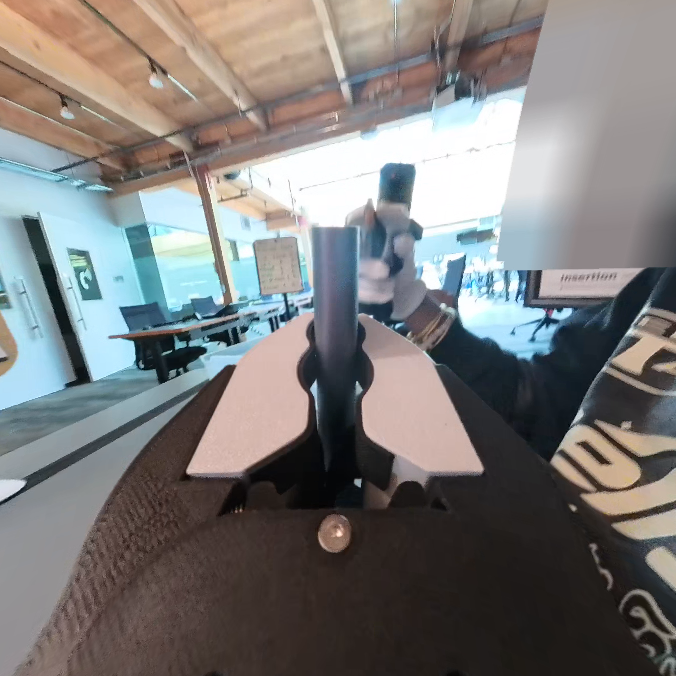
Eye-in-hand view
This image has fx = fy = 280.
Question: Please estimate how far the dark slab-shaped hub @ 335,292 lies from pixel 103,386. Round it. Reply in plain English.
Answer: It comes to 493 centimeters.

Question: Pixel 241,21 is how far from pixel 443,95? Round it. Reply in plain English.
Answer: Somewhere around 208 centimeters.

Question: closest to cam between pixel 661,666 and the dark slab-shaped hub @ 335,292? Reply in plain English.
Answer: The closer one is the dark slab-shaped hub @ 335,292.

Question: nearer the camera? pixel 48,336 or pixel 443,95
Reply in plain English.
Answer: Pixel 443,95 is nearer.

Question: What distance separates pixel 241,21 from the camera? Round it. Reply in plain English.
Answer: Pixel 241,21 sits about 266 centimeters away.

Question: What's the range from the camera to pixel 103,386? Round it. Reply in plain English.
Answer: It's roughly 382 centimeters from the lens.

Question: For pixel 526,383 and pixel 110,446, whose distance to the camera is larger? Reply in plain English.
Answer: Pixel 110,446.

